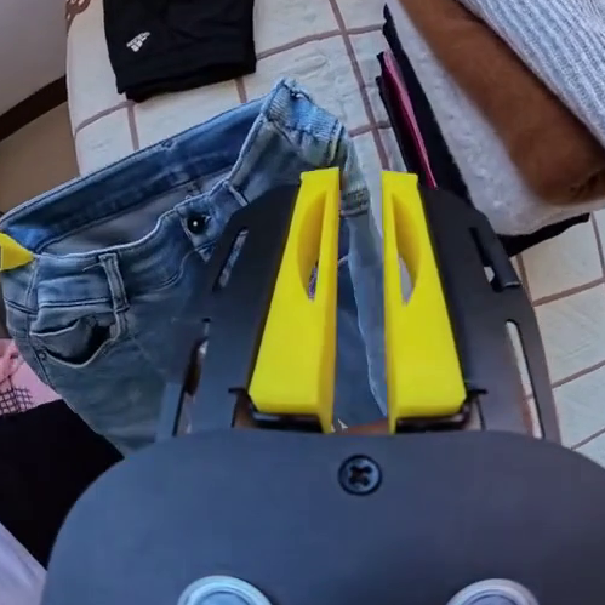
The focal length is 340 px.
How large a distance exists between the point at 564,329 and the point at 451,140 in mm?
580

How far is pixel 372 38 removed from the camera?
1.859 ft

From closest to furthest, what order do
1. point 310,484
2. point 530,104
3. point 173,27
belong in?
point 310,484, point 530,104, point 173,27

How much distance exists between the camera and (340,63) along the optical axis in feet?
1.92

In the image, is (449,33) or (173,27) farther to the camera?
(173,27)

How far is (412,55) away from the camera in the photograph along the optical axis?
1.181 feet

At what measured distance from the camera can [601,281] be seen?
0.62 m

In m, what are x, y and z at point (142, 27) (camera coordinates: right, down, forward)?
(-0.401, -0.578, 0.563)

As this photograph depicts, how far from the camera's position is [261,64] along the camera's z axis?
1.958 feet

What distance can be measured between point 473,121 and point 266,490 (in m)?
0.42

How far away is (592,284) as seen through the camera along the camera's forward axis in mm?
625

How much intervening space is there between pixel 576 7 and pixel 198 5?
0.73 metres

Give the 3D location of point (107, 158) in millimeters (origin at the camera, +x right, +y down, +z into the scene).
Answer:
(-450, -290, 657)

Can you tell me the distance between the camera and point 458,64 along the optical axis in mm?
301

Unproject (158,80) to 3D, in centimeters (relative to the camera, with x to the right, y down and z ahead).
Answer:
(-32.8, -43.8, 58.8)

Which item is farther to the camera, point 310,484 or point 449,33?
point 449,33

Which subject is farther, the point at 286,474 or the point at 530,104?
the point at 530,104

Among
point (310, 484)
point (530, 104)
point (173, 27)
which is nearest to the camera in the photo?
point (310, 484)

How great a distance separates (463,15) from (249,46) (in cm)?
46.3

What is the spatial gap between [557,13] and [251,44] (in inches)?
23.31

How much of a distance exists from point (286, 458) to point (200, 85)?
76.2 cm

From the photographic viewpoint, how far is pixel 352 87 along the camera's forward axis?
0.59 metres

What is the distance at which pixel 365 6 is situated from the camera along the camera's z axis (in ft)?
1.81
